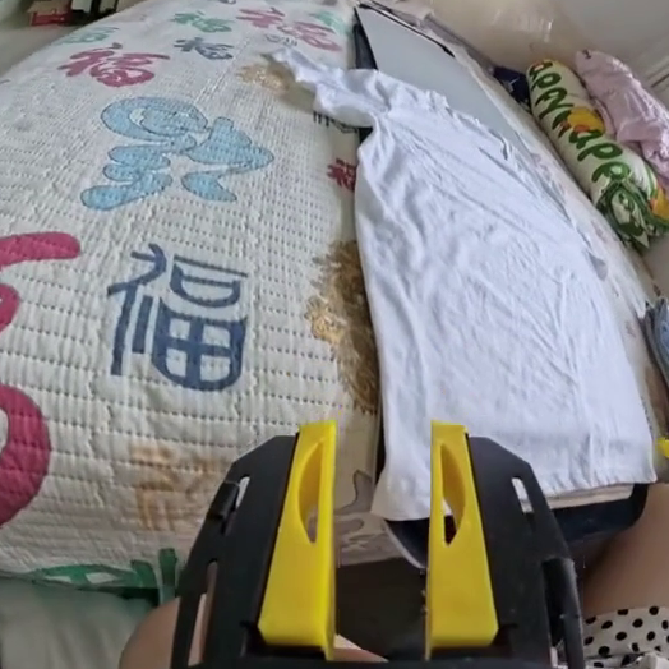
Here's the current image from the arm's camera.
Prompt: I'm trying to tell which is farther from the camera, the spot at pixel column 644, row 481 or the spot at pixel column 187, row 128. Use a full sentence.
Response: When the spot at pixel column 644, row 481 and the spot at pixel column 187, row 128 are compared by camera distance, the farther is the spot at pixel column 644, row 481.

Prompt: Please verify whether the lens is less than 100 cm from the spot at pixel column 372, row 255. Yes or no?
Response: Yes.

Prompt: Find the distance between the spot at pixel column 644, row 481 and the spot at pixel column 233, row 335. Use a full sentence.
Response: Measured in 3D, the distance from the spot at pixel column 644, row 481 to the spot at pixel column 233, row 335 is 88.3 cm.

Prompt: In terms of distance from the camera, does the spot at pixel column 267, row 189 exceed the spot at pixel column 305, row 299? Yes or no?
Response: Yes.

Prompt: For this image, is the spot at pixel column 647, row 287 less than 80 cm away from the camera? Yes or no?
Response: No.

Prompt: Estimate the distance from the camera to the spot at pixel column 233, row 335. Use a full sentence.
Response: From the viewpoint of this photo, the spot at pixel column 233, row 335 is 33.4 cm away.

